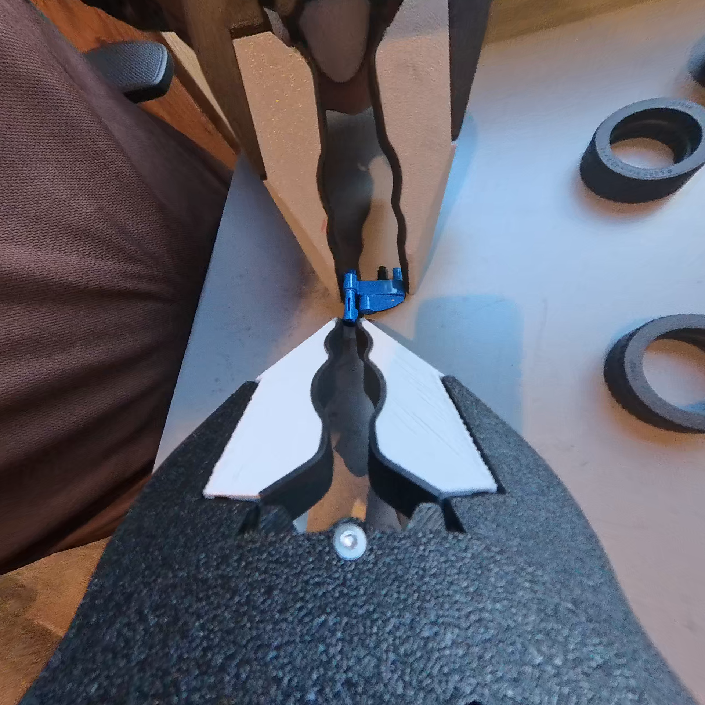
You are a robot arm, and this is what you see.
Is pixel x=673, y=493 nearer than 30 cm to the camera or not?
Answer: yep
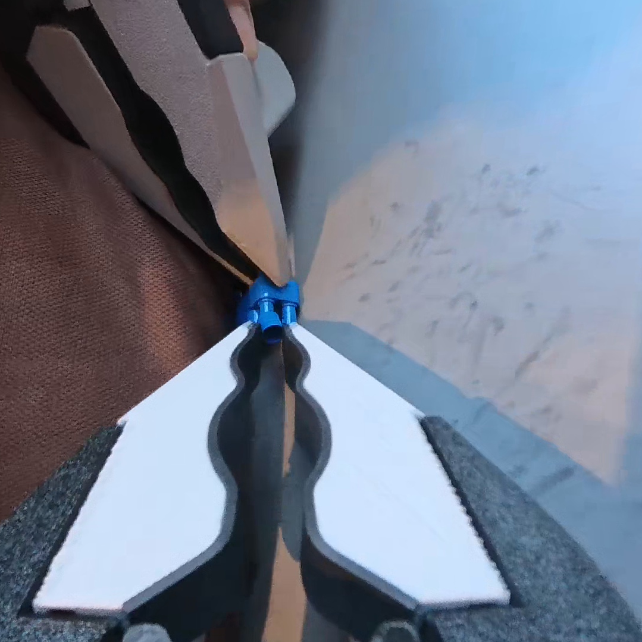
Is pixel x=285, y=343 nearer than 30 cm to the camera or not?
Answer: yep
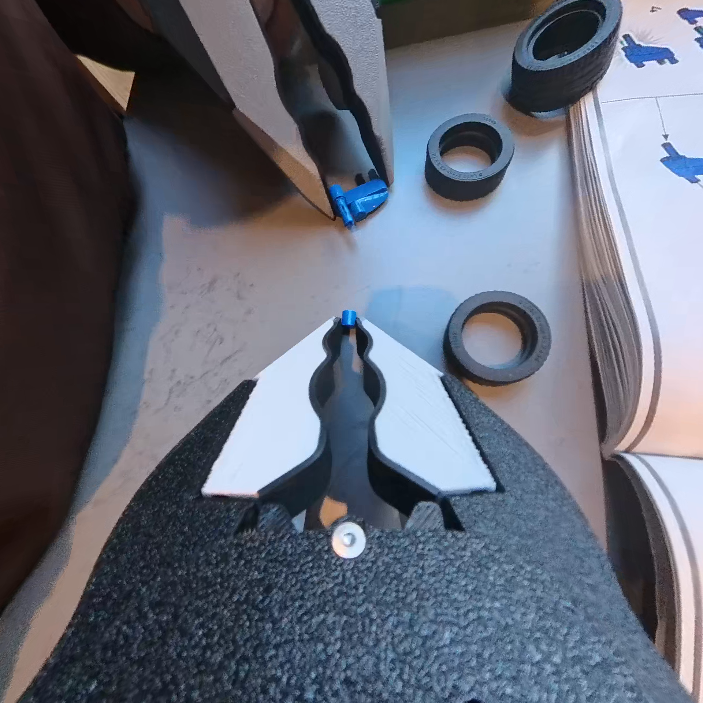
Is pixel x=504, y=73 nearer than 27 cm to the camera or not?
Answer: yep
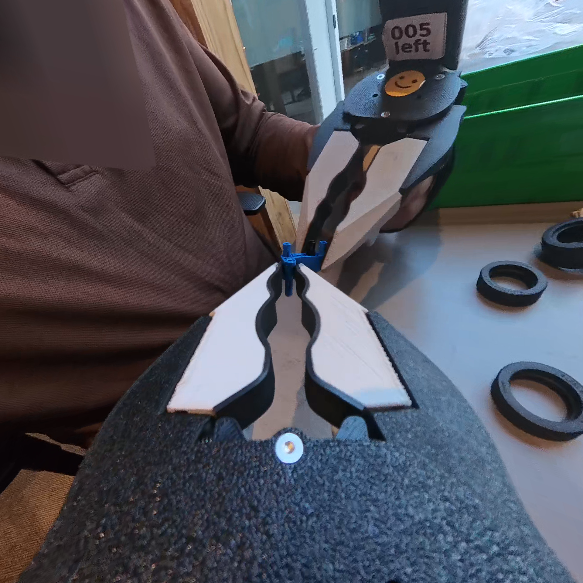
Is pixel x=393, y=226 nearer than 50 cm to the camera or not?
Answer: yep
